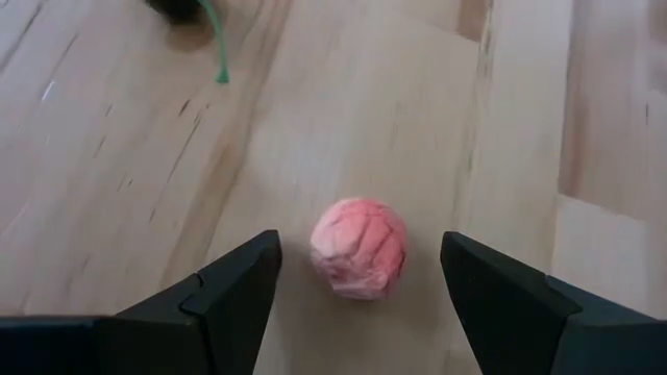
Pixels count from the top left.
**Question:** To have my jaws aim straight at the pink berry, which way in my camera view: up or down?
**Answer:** up

